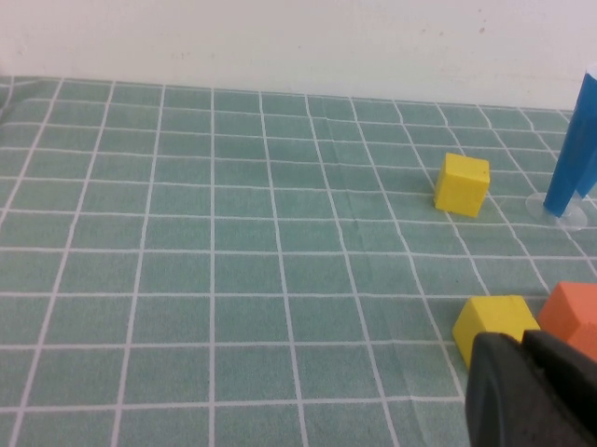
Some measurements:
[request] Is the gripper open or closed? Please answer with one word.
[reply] Closed
[request] Between the yellow block at (492, 321) and pixel (292, 27), what's the distance in cm?
[reply] The distance is about 37.6cm.
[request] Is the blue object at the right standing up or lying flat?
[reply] Standing up
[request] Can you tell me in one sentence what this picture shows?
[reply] A dark gripper reaches in at the lower right over a grey-green surface marked with a grid of pale lines, where there are two yellow blocks, a reddish-orange block and a blue object on a clear base.
